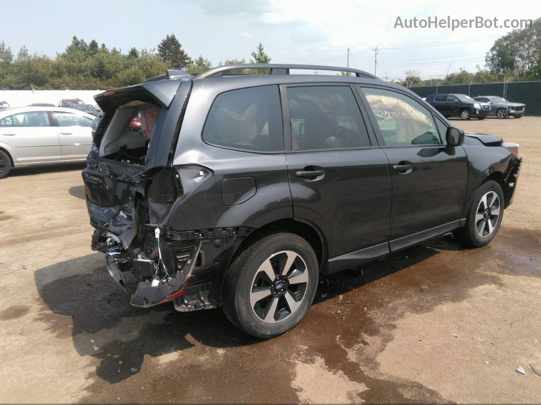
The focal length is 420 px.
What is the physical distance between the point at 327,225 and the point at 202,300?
1.14 m

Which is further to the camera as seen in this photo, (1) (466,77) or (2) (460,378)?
(1) (466,77)

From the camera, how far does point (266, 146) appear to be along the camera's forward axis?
307cm

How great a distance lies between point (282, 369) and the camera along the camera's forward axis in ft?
9.43

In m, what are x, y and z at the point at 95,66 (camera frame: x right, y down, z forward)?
(-26.97, -21.06, 64.54)

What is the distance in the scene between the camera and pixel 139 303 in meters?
2.69

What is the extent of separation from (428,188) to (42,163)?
969 centimetres

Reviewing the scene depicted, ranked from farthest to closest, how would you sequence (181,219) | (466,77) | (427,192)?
(466,77) → (427,192) → (181,219)

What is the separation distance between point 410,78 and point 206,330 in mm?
65739

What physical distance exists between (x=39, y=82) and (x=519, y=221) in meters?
69.4

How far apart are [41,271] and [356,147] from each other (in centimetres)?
365

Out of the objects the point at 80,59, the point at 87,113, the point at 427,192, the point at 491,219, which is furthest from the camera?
the point at 80,59

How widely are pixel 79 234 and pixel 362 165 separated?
13.8 feet

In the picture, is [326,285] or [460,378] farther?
[326,285]

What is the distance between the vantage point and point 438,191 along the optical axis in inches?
162

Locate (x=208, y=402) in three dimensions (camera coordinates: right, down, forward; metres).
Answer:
(-0.38, 1.23, 2.57)

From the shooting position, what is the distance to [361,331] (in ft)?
10.9

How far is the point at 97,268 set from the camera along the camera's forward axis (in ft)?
15.3

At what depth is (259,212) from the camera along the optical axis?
9.56 ft

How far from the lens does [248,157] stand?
2.93 metres

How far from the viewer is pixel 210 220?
9.06 feet

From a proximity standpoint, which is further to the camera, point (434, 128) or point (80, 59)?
point (80, 59)

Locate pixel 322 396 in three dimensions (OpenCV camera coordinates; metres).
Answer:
(0.33, 1.21, 2.61)
